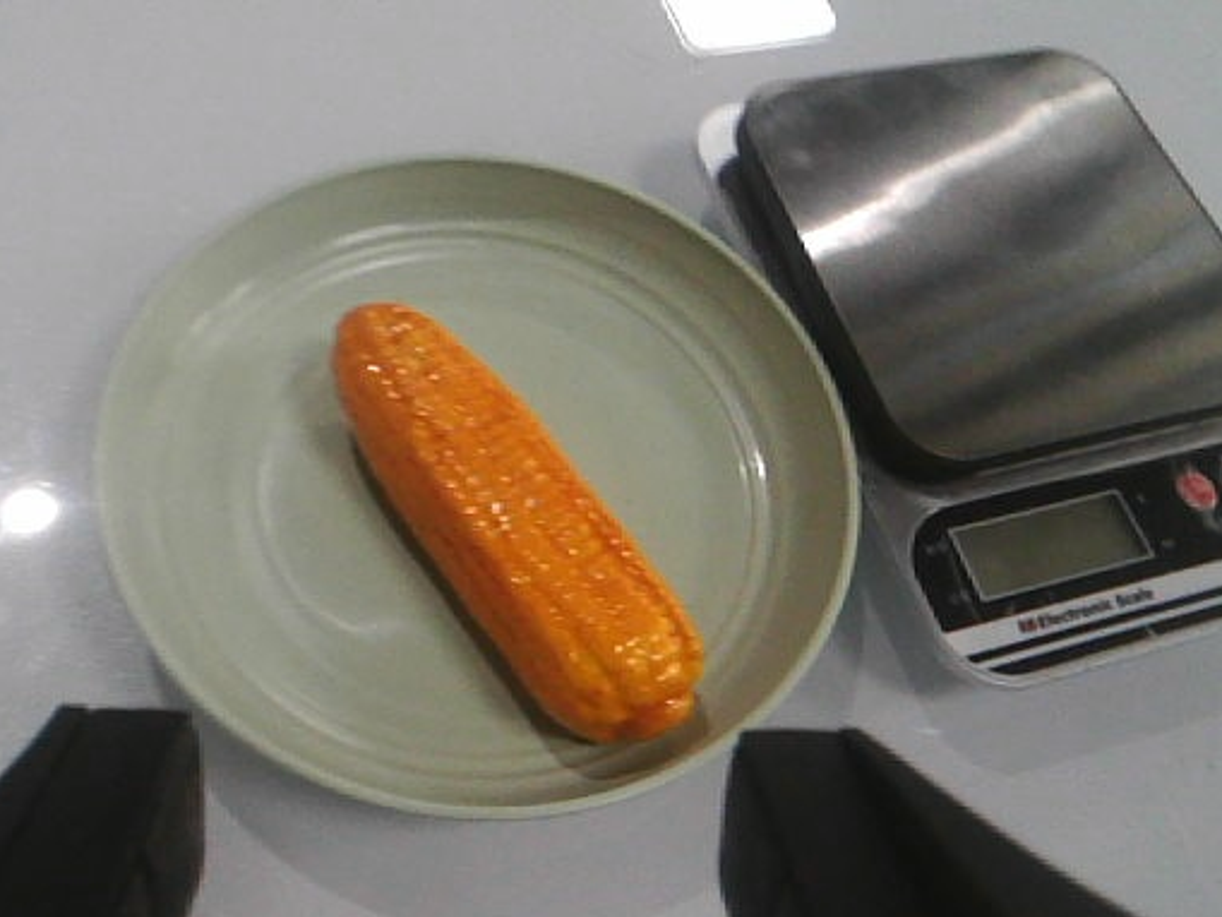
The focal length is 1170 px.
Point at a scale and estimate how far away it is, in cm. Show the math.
Pixel: (1004, 270)
Edge pixels: (905, 68), (1172, 640)
Size in pixels = √((1172 − 905)² + (640 − 68)²) = 631 px
Real size ≈ 19.1 cm
Distance from the camera = focal length × real size ÷ size in pixels = 1170 × 19.1 ÷ 631 = 35.4 cm
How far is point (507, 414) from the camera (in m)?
0.292
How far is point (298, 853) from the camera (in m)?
0.282
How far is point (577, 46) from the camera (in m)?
0.417
